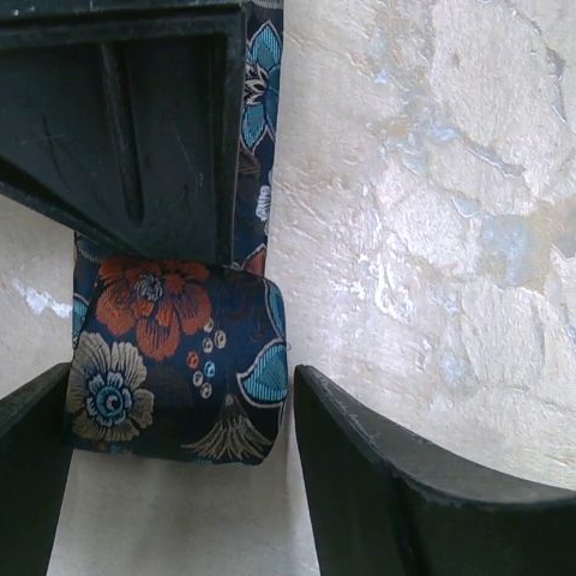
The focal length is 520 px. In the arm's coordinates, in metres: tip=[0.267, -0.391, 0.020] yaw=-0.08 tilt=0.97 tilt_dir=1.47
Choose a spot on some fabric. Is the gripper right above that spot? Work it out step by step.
Fabric: pixel (178, 383)
Spot straight below the gripper: (186, 375)
Offset right in the picture ≈ -0.002 m
Offset up in the picture ≈ 0.000 m
Picture right, in the arm's axes = (cos(yaw), sin(yaw)) = (cos(-0.08), sin(-0.08)) = (0.997, -0.080)
Picture up, in the arm's axes = (-sin(yaw), cos(yaw)) = (0.080, 0.997)
Move = offset right × picture right + offset up × picture up = -0.002 × (0.997, -0.080) + 0.000 × (0.080, 0.997) = (-0.002, 0.000) m
Target = tip + move = (0.267, -0.391) + (-0.002, 0.000) = (0.265, -0.391) m
Distance to move = √((-0.002)² + 0.000²) = 0.002 m
Lined up (within 0.02 m)? 0.002 < 0.02, so yes
